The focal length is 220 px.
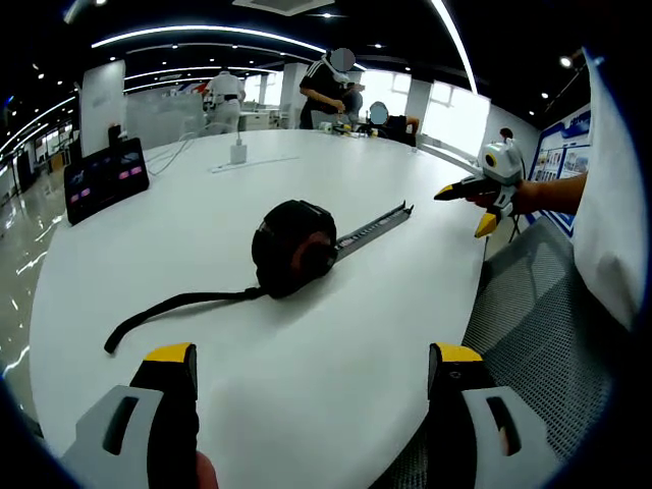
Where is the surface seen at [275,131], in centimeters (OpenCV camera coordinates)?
(-25.2, -66.7, 109.5)

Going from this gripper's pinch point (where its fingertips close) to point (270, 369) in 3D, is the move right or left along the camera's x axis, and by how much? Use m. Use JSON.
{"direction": "left", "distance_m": 0.043}

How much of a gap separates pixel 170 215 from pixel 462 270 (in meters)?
0.49

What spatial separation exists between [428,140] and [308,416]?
18.018 ft

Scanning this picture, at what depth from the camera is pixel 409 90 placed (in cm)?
389.8

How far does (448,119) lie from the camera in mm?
3688

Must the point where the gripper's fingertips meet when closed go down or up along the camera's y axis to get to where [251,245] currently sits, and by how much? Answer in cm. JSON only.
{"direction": "up", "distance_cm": 6.2}

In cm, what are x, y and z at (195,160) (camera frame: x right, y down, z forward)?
(-38.4, -27.0, 54.7)

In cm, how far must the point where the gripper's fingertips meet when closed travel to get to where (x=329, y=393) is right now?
6.0

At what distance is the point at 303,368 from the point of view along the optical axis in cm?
15.5

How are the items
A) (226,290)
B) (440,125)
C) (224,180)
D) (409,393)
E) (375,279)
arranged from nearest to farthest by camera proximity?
1. (409,393)
2. (226,290)
3. (375,279)
4. (224,180)
5. (440,125)

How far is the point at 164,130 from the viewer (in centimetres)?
75.0

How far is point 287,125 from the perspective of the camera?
4811 mm

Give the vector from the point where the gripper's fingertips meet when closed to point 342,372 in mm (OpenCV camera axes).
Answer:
(16, 44, 41)

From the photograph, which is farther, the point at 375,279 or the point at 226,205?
the point at 226,205

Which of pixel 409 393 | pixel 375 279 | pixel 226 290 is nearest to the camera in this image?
pixel 409 393

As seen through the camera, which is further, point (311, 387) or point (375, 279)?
point (375, 279)

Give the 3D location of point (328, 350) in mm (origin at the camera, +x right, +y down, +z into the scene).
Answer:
(8, 89, 171)

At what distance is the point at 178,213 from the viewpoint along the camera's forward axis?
304 millimetres

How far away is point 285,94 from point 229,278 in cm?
634.7

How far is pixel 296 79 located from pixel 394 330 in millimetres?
6381

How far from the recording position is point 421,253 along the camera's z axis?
1.027ft

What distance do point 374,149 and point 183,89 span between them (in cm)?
625.7

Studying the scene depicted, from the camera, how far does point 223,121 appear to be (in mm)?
2099

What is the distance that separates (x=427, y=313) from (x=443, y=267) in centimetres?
11.0

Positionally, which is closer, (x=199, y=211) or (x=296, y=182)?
(x=199, y=211)

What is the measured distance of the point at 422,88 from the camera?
3.66 m
